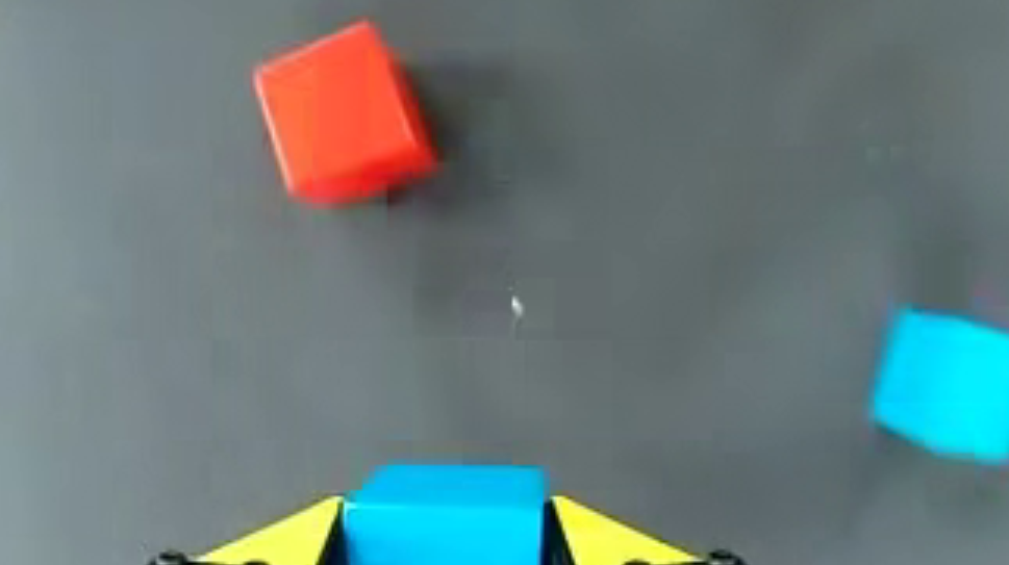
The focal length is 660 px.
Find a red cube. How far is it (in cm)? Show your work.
Position in the image: (342, 117)
Edge pixels: (273, 146), (409, 92)
Apparent size = √((409 − 273)² + (146 − 92)²) = 146 px
Physical size ≈ 3.1 cm
Depth = focal length × physical size ÷ apparent size = 660 × 3.1 ÷ 146 = 14.0 cm
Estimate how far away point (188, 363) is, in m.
0.171
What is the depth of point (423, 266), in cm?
16.3
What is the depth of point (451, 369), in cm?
16.2
